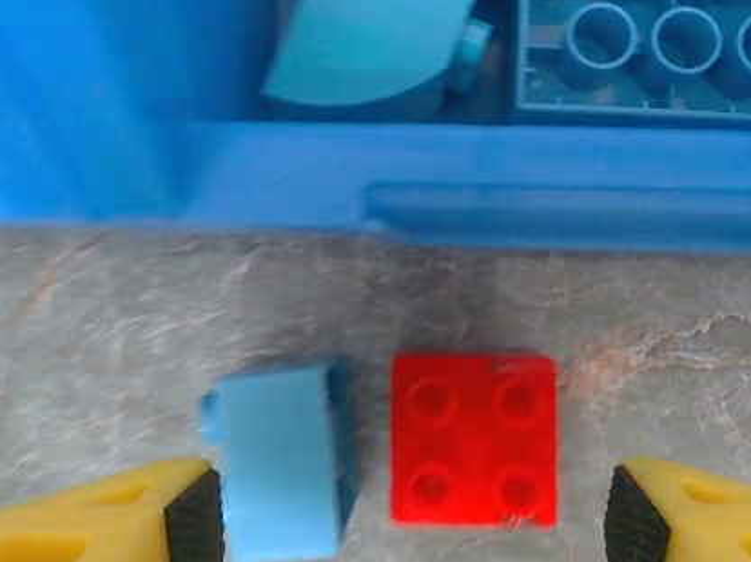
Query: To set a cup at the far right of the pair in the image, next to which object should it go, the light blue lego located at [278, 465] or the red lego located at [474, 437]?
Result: The red lego
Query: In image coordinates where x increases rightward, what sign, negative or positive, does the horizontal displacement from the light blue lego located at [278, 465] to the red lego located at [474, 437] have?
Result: Positive
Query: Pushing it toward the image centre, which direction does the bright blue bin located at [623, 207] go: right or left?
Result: Left
